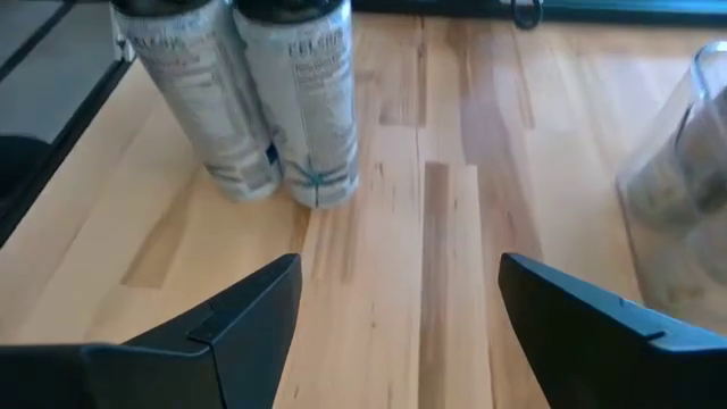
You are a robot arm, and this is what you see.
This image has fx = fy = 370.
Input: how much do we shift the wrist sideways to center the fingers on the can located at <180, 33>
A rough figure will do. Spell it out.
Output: Left one hundred one millimetres.
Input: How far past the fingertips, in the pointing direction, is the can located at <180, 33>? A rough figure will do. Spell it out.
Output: Ninety-five millimetres.
